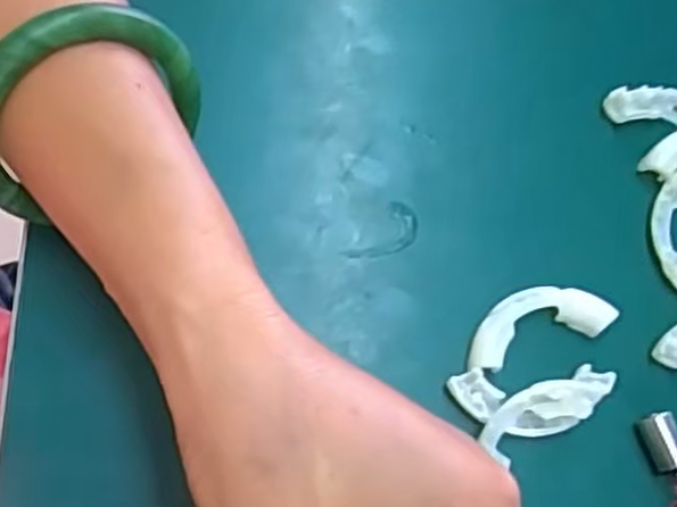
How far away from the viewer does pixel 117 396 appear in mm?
285

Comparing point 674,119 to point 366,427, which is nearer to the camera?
point 366,427

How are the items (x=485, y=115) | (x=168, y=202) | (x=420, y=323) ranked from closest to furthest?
(x=168, y=202) → (x=420, y=323) → (x=485, y=115)

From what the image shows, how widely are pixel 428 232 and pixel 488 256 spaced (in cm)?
2.4

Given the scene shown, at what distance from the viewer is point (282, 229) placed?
0.323 metres

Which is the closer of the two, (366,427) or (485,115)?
(366,427)

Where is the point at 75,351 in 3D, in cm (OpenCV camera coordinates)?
(-9.0, 3.4, 29.1)

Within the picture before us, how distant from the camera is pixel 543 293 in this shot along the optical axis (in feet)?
1.034

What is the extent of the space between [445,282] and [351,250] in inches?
1.43

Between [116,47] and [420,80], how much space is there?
0.419 ft

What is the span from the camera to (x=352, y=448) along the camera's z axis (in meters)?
0.211

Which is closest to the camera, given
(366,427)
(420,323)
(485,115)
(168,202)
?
(366,427)

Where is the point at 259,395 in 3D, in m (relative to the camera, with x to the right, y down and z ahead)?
(-0.020, 0.035, 0.214)

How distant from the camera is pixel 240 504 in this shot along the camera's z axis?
20.7 centimetres

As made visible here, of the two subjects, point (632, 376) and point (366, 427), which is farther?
point (632, 376)

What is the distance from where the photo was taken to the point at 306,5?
1.162 ft

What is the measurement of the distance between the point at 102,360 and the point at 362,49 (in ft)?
0.519

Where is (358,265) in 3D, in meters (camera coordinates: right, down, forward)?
(0.007, 0.004, 0.318)

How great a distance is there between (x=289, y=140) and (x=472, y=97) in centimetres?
7.4

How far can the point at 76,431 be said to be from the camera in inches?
11.38

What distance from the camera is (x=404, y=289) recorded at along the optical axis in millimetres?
316

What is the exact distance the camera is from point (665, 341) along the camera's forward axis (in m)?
0.317
